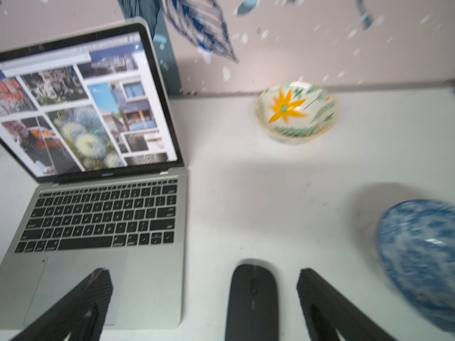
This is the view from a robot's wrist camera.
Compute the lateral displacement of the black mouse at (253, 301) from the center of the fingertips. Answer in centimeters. 5.6 to the right
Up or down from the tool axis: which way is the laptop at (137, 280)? down
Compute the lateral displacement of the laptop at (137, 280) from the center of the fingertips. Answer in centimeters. 9.5 to the left
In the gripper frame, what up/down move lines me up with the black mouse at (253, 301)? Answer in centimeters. 14.1 down
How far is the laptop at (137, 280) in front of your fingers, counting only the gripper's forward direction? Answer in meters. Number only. 0.111
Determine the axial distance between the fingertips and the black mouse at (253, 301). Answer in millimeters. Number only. 74
